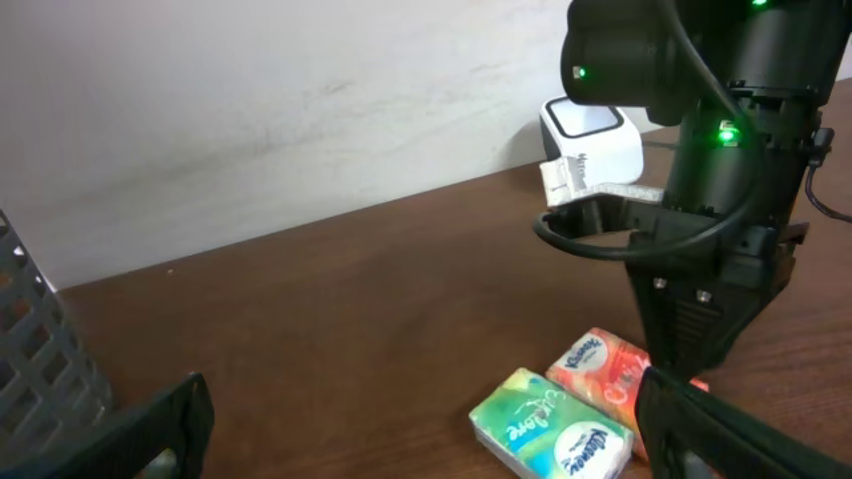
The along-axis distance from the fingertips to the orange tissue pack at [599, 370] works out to 5.2 inches.
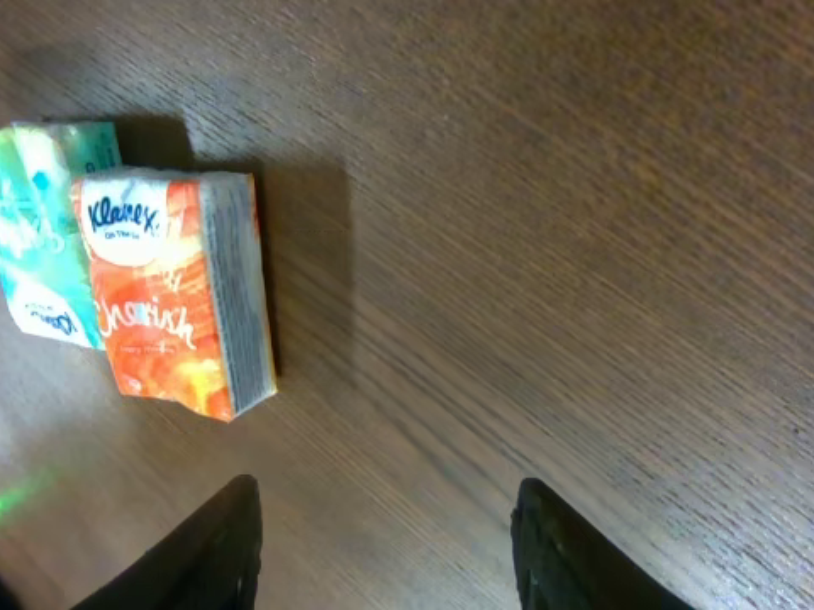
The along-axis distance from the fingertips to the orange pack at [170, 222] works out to 3.0 inches.
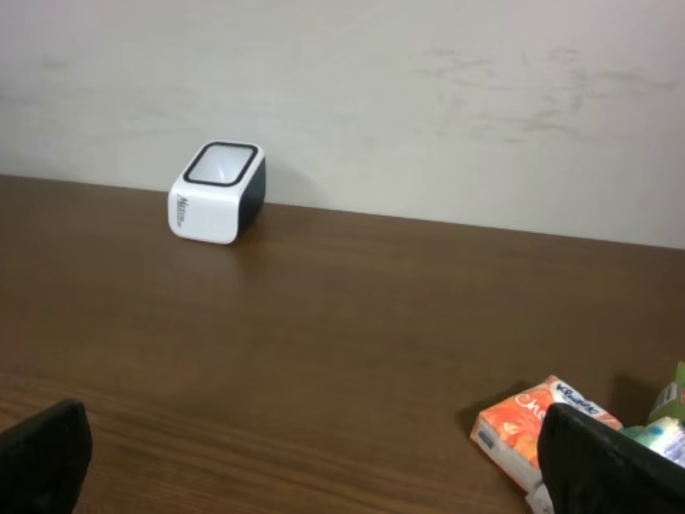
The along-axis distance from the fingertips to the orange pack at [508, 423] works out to 5.6 inches.
